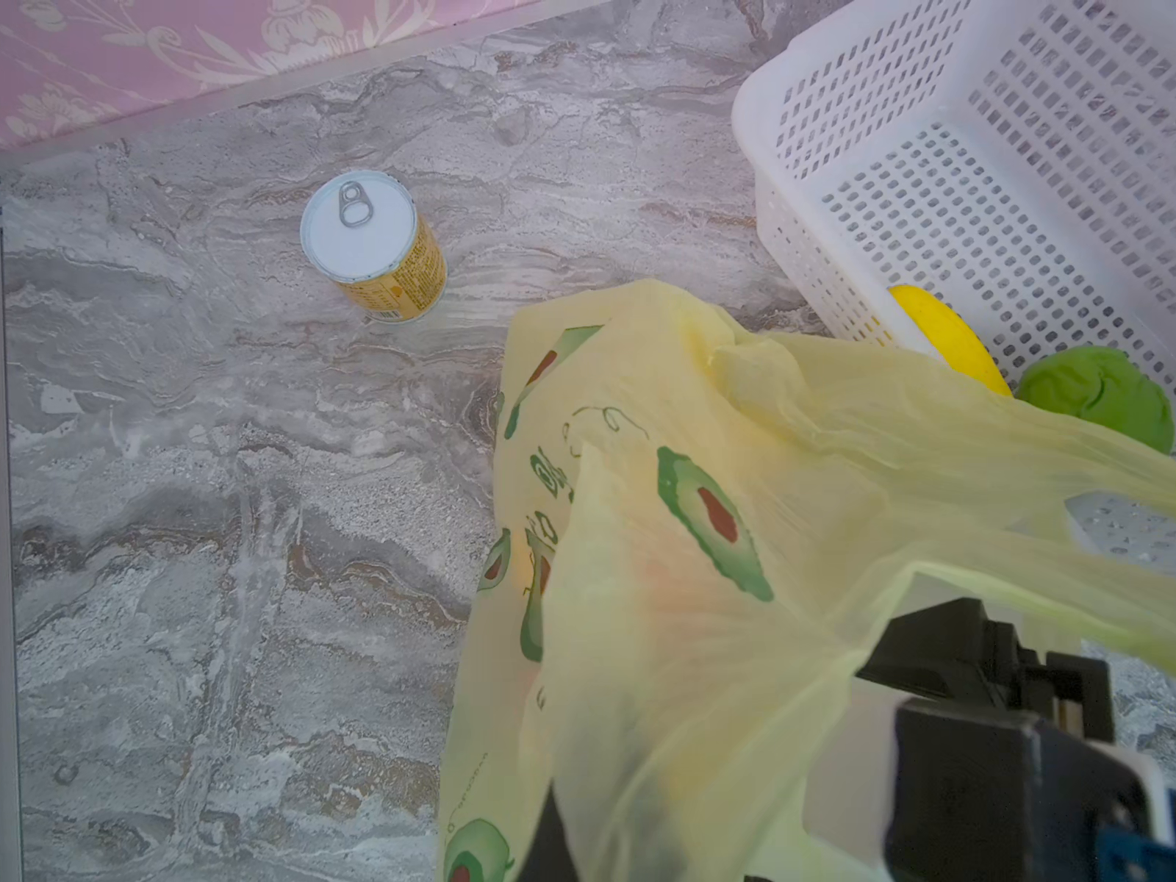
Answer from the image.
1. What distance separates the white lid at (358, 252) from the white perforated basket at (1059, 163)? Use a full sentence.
Between the white lid at (358, 252) and the white perforated basket at (1059, 163), the distance is 49.9 centimeters.
